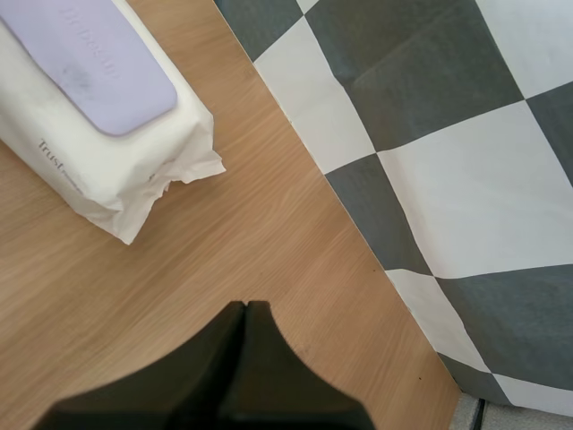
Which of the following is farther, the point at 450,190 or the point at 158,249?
the point at 450,190

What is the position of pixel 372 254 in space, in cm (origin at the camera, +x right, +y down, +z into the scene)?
(11.2, 4.8, 46.1)

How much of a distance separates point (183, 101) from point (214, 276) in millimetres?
155

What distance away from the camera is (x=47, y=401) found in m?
0.23

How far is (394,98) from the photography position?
12.04 inches

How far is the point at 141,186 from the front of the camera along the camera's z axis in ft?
0.80

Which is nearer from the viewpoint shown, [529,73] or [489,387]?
[529,73]

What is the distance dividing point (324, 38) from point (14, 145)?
0.27m

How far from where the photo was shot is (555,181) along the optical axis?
0.26 m

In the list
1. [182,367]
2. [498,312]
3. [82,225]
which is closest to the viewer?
[182,367]

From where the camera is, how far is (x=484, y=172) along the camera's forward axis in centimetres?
28.7

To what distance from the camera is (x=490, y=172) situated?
0.28m

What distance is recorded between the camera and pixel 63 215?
258 mm

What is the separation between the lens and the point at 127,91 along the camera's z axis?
0.748 feet

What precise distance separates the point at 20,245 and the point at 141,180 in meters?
0.10

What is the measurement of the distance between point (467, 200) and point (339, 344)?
0.21m

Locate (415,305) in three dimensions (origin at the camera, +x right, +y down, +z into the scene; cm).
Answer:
(17.1, 11.7, 46.6)

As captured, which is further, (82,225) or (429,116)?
(429,116)

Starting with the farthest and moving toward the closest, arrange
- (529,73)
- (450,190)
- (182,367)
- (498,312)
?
(498,312) → (450,190) → (529,73) → (182,367)

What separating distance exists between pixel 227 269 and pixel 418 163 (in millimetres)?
206

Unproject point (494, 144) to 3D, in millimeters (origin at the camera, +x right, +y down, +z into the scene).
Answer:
(160, -57, 267)

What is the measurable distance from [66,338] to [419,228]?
1.096ft

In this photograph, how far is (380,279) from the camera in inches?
18.18
